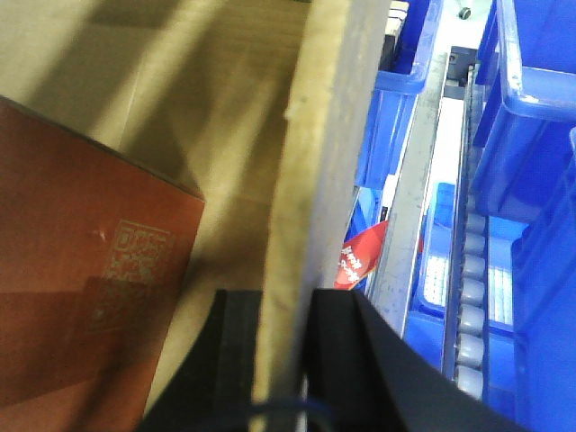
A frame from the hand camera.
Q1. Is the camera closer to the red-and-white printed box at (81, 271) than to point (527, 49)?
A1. yep

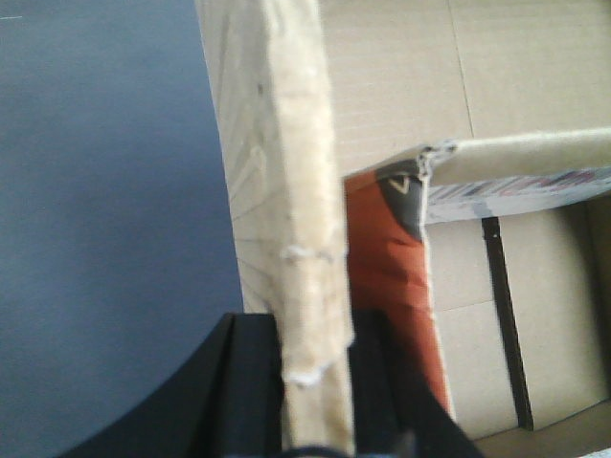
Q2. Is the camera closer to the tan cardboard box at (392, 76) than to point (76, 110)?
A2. yep

